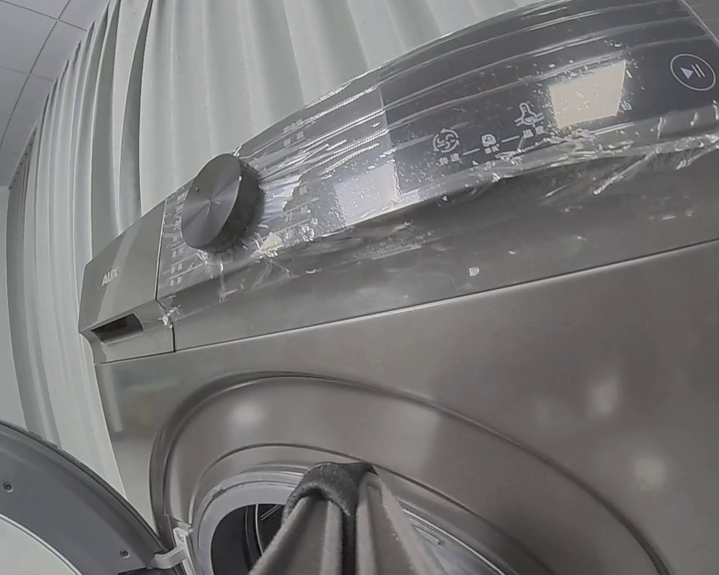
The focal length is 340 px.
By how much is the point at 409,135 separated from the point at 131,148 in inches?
57.49

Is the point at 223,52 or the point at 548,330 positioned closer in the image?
the point at 548,330

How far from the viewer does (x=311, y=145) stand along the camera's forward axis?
0.168m

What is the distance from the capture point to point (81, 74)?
1.395m

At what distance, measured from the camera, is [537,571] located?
0.122m

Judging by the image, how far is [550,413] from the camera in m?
0.118

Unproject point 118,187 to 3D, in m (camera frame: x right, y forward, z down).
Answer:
(-0.940, 1.104, -0.401)

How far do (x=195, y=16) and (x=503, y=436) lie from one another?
5.312 ft

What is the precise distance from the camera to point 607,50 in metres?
0.100

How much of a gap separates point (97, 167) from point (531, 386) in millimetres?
1706

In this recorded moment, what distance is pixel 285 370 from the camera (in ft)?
0.576

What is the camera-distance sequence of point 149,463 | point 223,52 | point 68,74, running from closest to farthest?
point 149,463, point 223,52, point 68,74

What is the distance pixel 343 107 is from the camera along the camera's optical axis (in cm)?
16.3

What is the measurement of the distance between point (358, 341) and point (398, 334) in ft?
0.067

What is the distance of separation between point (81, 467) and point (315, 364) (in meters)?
0.290

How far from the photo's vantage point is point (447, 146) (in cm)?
12.9

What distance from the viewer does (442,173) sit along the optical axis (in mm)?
129

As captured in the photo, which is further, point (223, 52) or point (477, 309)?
point (223, 52)

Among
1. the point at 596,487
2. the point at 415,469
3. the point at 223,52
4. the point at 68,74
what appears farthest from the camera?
the point at 68,74

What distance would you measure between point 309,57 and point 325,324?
936 mm

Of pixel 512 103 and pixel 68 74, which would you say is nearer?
pixel 512 103

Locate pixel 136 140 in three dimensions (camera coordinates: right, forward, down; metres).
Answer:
(-0.913, 1.160, -0.618)

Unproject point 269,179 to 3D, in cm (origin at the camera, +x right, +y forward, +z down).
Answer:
(-4.9, 17.8, -6.0)
